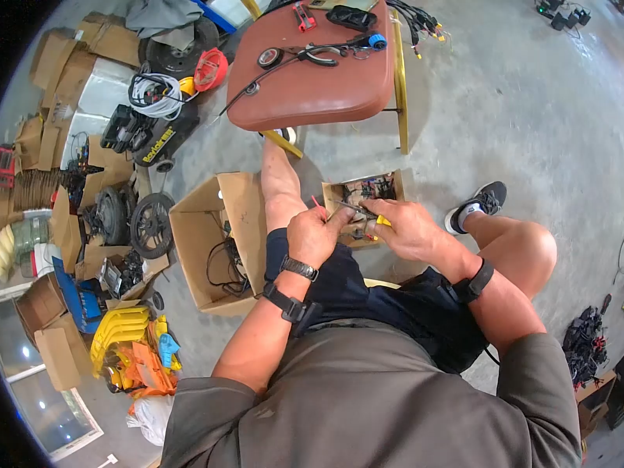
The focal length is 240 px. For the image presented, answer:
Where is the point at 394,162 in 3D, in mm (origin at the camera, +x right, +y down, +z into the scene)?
(282, -252, 774)

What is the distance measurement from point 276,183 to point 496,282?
0.599m

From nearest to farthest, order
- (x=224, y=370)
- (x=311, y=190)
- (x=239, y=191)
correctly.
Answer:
(x=224, y=370) < (x=239, y=191) < (x=311, y=190)

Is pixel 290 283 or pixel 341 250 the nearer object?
pixel 290 283

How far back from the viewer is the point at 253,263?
70.5 cm

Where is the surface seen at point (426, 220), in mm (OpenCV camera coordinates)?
(162, -20, 315)

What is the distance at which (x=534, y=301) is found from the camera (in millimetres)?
623

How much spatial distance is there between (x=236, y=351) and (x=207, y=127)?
1.123m

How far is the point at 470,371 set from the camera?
28.42 inches

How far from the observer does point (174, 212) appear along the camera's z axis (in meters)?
0.839

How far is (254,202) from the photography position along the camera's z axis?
2.531 ft

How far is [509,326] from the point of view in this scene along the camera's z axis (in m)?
0.223

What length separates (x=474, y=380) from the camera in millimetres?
718

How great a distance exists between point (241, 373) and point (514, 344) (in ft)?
1.273

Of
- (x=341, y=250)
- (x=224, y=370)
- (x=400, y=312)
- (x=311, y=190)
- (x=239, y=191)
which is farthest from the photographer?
(x=311, y=190)

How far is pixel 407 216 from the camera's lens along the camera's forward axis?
31.3 centimetres

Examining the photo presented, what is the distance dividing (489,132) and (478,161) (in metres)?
0.126

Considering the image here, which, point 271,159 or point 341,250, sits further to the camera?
point 271,159

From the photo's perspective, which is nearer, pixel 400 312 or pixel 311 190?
pixel 400 312

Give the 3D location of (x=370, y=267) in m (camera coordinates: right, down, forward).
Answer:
(0.214, 0.122, 0.854)

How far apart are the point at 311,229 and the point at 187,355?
5.584 ft

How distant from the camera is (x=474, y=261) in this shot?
10.94 inches

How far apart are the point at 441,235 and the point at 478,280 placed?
0.085 metres
